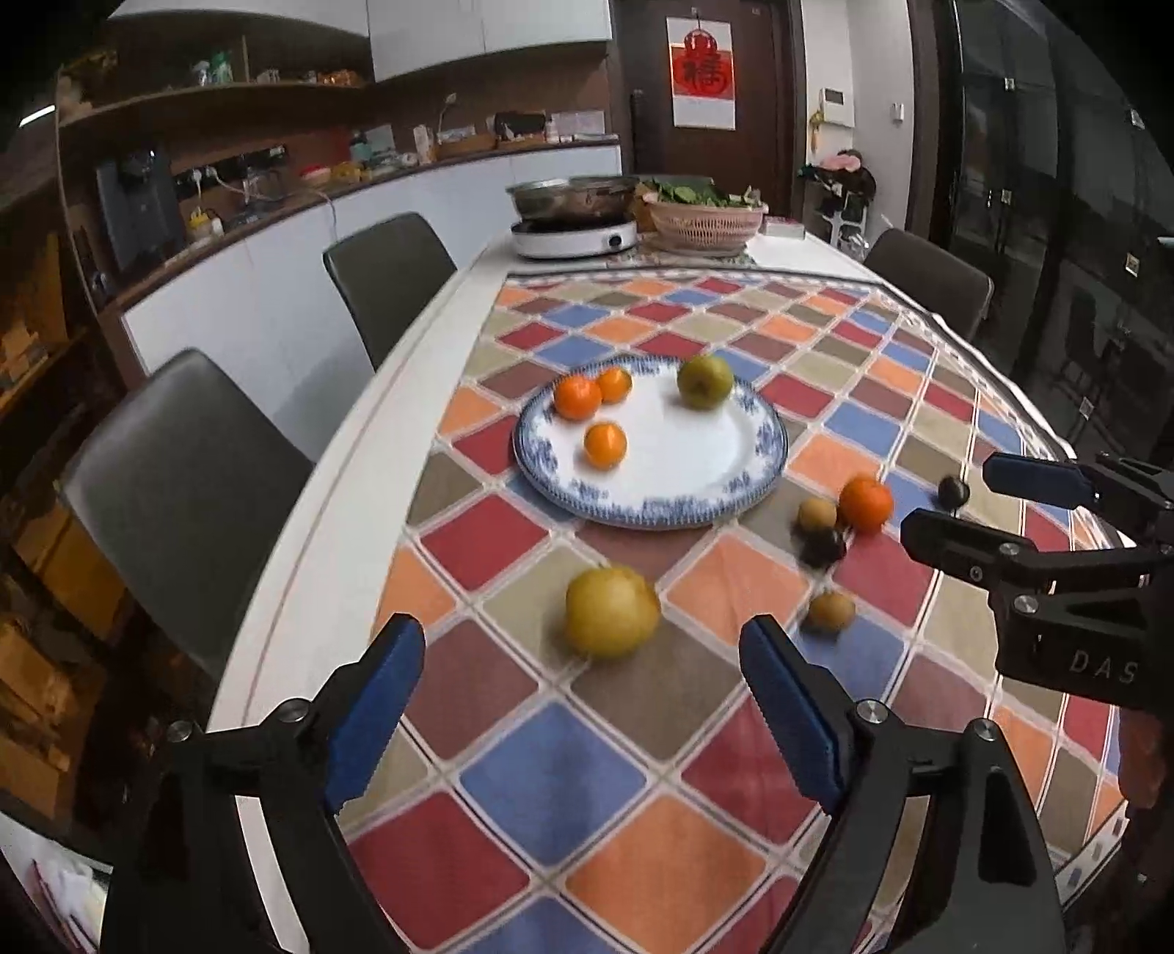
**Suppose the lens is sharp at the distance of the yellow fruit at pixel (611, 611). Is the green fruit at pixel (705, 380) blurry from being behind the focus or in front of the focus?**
behind the focus

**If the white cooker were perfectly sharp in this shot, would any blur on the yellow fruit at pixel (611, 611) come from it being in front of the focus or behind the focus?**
in front of the focus

